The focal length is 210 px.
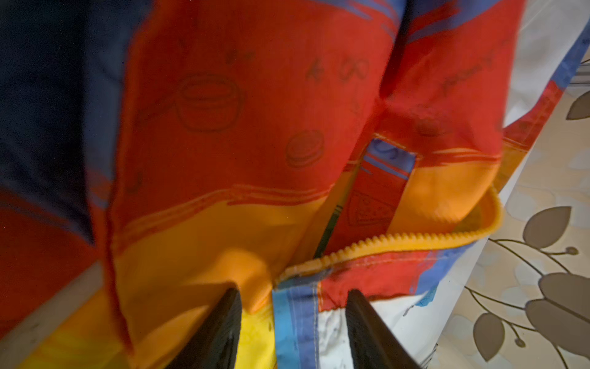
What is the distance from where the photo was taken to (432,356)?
23.83 inches

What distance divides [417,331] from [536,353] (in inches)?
13.93

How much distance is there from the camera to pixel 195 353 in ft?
0.197

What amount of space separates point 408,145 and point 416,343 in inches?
18.53

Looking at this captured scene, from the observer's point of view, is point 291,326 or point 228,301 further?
point 291,326

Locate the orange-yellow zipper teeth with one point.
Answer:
(399, 237)

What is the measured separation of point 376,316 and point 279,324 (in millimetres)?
53

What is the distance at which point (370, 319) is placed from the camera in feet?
0.239

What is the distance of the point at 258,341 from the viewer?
0.346 ft

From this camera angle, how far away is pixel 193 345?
6.3 centimetres

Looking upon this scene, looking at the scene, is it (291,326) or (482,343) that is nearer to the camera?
(291,326)

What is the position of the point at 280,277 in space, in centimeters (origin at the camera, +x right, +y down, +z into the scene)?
(-0.7, 4.2, 9.9)

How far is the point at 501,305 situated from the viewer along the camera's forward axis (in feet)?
1.720

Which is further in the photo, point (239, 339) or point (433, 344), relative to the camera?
point (433, 344)

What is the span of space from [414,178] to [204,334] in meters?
0.116

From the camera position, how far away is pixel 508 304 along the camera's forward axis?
1.695 feet

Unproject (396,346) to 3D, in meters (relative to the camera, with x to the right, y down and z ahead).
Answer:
(0.031, 0.046, 0.062)

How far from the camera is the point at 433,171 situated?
0.360 feet
